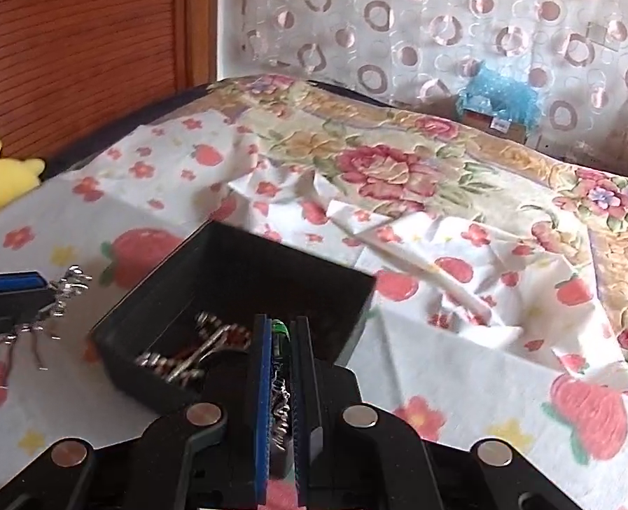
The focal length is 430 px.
Guess how far the surface at (157,437) is from the lens.
[A] 2.8 in
[B] 1.4 in
[A] 2.8 in

How far is the surface at (36,237) from me, looking through this camera?
[A] 50.0 in
[B] 13.8 in
[C] 26.3 in
[D] 7.3 in
[B] 13.8 in

Does the gap between the lens and the surface at (362,485) exceed 1 in?
[A] Yes
[B] No
[A] Yes

i need the depth for the surface at (240,106)
[A] 27.7 in
[B] 16.4 in
[C] 9.7 in
[D] 46.7 in
[D] 46.7 in

Could you estimate how far the surface at (293,55) is from the camera?
[A] 115.4 in
[B] 80.6 in
[B] 80.6 in

Let me know the depth of the surface at (590,34).
[A] 120.0 in
[B] 261.2 in
[C] 55.1 in
[C] 55.1 in

